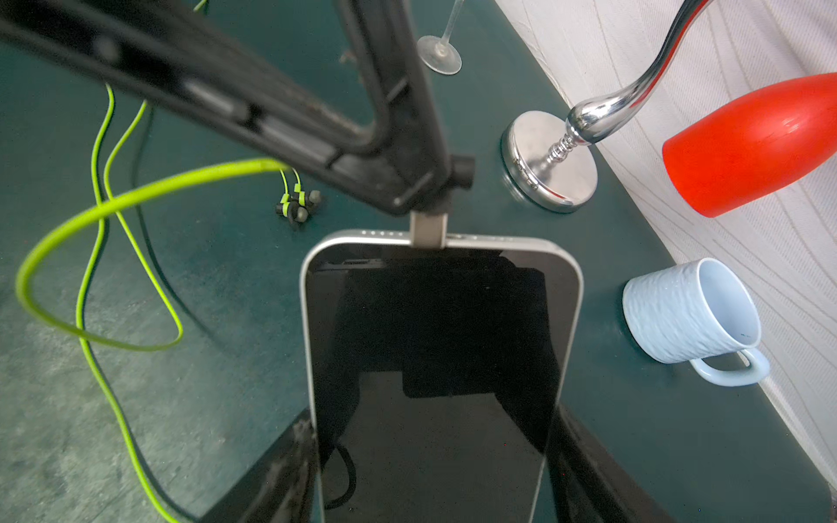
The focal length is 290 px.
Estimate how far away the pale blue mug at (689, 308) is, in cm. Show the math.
Real size ≈ 13.4 cm
Edges: (678, 265), (709, 381)
Size in pixels = √((709 - 678)² + (381 - 265)²) = 120 px
Depth = focal length · real size / size in pixels = 290 · 13.4 / 120 = 32.4 cm
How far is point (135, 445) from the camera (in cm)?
18.0
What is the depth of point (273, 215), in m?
0.265
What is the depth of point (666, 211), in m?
0.471
